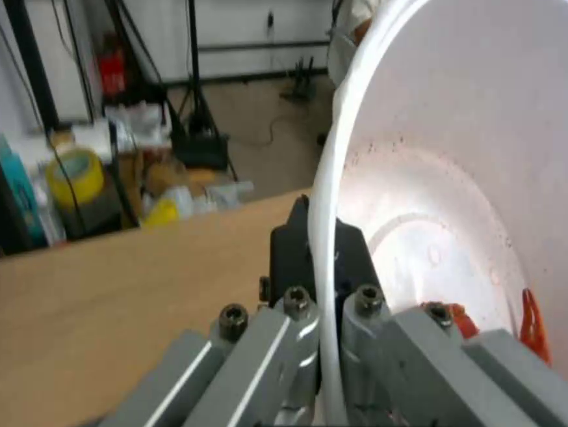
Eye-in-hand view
**Question:** What depth would a depth sensor at the camera report for the spot at pixel (x=37, y=83)?
**Answer:** About 0.990 meters.

**Question:** Say the depth of the spot at pixel (x=129, y=356).
**Answer:** About 0.454 meters.

**Question:** depth from camera for the spot at pixel (x=269, y=68)
**Answer:** About 2.968 meters.

**Question:** How far into the scene is the spot at pixel (x=172, y=178), counting from the camera?
**Answer:** About 1.649 meters.

**Question:** Which would the camera see as farther away: the spot at pixel (x=554, y=211) or the spot at pixel (x=220, y=144)?
**Answer:** The spot at pixel (x=220, y=144).

**Question:** Give the depth of the spot at pixel (x=364, y=291) relative to the camera.
**Answer:** About 0.104 meters.

**Question:** Estimate how far the spot at pixel (x=554, y=211) lies from the spot at pixel (x=220, y=144) in the physical scene.
**Answer:** About 1.955 meters.

